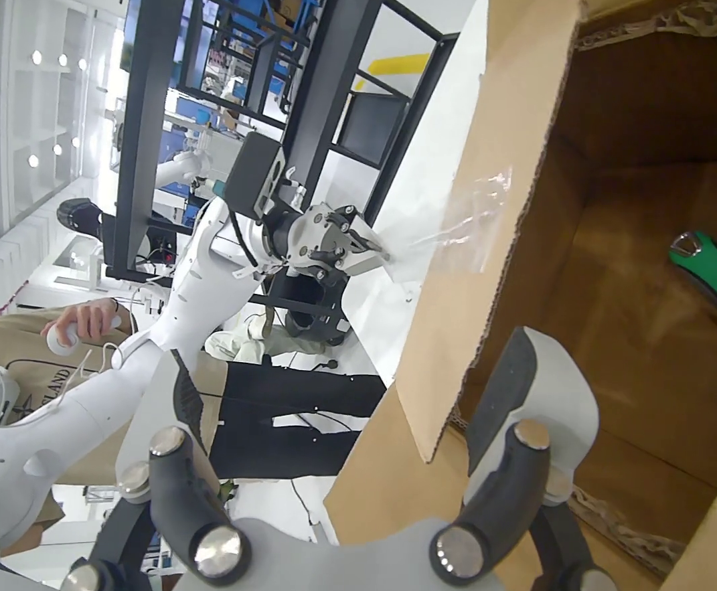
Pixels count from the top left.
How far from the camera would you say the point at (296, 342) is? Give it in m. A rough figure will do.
1.44 m
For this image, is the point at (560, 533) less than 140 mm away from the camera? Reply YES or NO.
YES
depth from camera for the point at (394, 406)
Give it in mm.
229 mm
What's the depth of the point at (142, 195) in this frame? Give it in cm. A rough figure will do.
71 cm
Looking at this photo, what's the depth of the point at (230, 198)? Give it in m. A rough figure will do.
0.29 m
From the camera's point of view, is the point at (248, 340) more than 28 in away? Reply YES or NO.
YES
